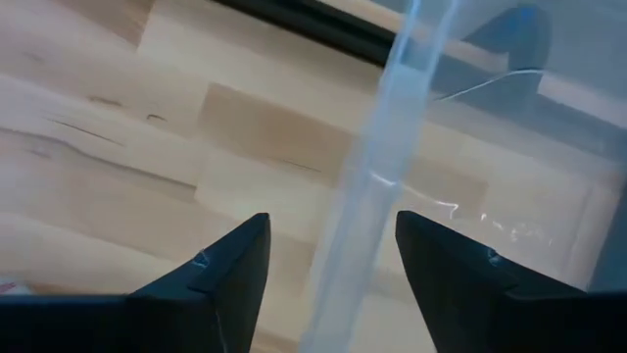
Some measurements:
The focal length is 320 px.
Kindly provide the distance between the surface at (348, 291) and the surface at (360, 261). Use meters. 0.025 metres
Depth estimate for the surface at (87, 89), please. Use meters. 0.215 metres
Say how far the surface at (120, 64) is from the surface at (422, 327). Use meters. 0.299 metres
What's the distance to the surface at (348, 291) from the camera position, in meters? 0.245 metres
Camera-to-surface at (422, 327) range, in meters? 0.253 metres
